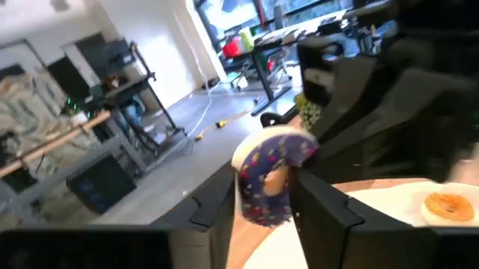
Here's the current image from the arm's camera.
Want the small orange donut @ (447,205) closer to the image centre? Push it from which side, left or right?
Right.

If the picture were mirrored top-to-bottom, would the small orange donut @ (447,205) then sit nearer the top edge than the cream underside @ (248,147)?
Yes.

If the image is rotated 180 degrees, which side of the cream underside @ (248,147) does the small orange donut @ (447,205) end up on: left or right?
Left.

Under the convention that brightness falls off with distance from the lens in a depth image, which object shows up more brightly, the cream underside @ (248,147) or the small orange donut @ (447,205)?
The cream underside.

